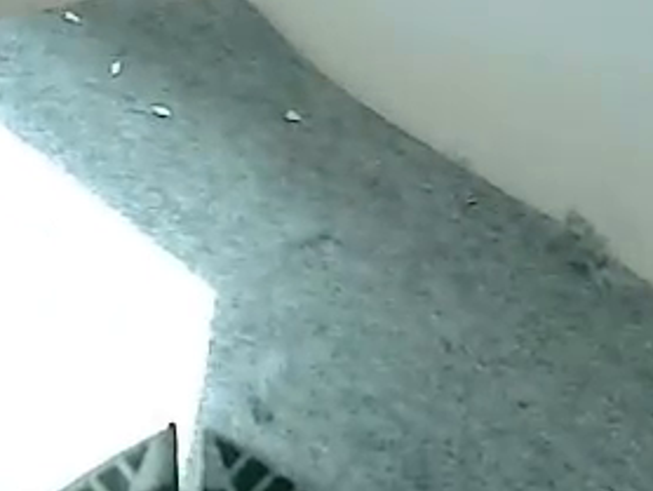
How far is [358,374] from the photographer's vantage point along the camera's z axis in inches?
13.44

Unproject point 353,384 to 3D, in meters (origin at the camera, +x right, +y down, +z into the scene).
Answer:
(0.009, 0.045, 0.338)

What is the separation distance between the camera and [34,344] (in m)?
0.316

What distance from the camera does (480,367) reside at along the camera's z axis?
35.8 cm

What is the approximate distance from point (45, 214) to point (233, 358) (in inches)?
3.30

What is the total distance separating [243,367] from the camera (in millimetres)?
331

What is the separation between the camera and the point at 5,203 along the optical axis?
1.169 ft

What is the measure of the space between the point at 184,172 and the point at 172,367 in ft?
0.313

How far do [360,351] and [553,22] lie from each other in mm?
176

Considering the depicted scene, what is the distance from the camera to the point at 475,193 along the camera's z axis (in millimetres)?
431

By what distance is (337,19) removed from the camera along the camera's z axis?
0.507m

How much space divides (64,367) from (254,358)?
6.0 cm

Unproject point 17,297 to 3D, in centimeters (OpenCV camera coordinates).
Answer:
(-9.6, 1.6, 32.8)

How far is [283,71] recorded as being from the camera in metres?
0.463

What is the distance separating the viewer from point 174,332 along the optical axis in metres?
0.334

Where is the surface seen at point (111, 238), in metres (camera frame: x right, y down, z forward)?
(-0.073, -0.002, 0.358)

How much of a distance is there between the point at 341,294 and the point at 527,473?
3.44 inches

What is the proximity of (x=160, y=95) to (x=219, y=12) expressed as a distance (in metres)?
0.077
